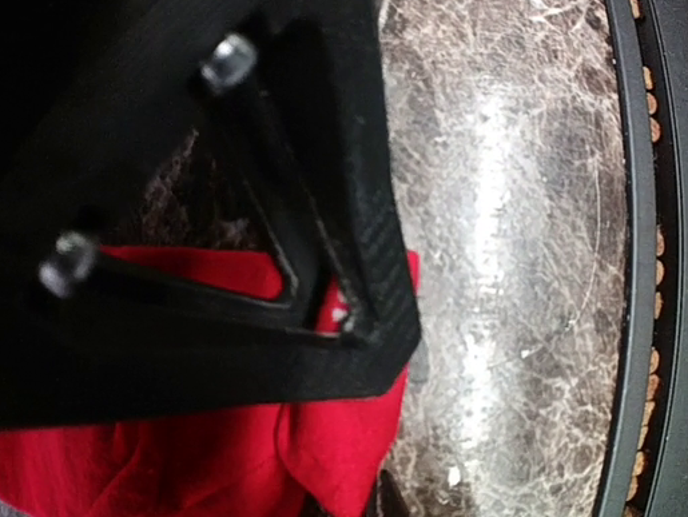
Compare the depth of the spot at pixel 636,357 and the spot at pixel 376,261. Which is farther?
the spot at pixel 636,357
How far is the spot at pixel 533,214 located from the socks at 195,486?
10.3 centimetres
Depth of the socks at 195,486 from the viewer?
9.4 centimetres
What depth does the camera see the spot at pixel 533,214 at?
10.5 centimetres
What's the camera depth reading for the spot at pixel 183,238?
10.5 centimetres
